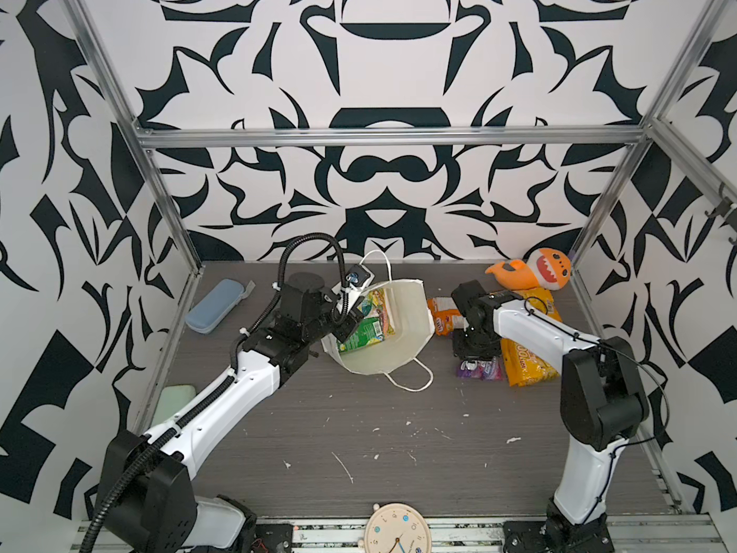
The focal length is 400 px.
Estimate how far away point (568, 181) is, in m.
1.072
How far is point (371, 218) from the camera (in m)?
1.166
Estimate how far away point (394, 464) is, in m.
0.863
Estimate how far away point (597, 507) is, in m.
0.626
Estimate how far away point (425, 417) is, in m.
0.922
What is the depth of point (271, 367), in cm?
55.3
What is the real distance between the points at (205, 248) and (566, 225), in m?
1.095
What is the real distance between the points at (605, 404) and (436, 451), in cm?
43.4
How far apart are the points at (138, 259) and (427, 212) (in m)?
0.779
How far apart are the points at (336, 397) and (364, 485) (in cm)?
20.8
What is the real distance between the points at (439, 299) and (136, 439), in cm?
83.3
